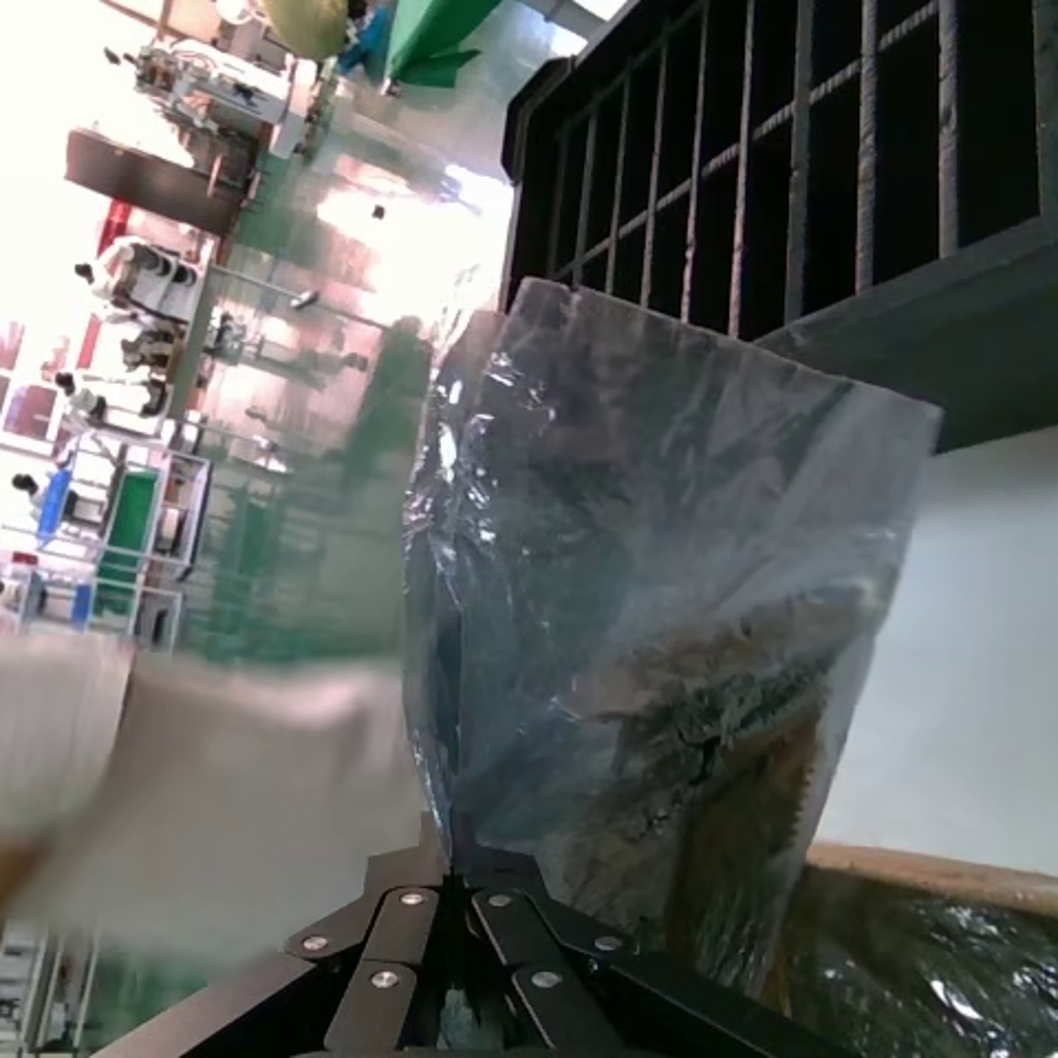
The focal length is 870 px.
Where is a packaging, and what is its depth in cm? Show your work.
Location: (662, 516)
Opposite edges: (406, 553), (854, 702)
Size in the image = √((854 - 406)² + (702 - 553)²) = 472 px
True size ≈ 10.4 cm
Depth = focal length × true size / size in the image = 870 × 10.4 / 472 = 19.2 cm
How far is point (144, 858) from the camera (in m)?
0.849
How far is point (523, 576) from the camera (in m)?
0.170
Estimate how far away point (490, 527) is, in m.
0.173
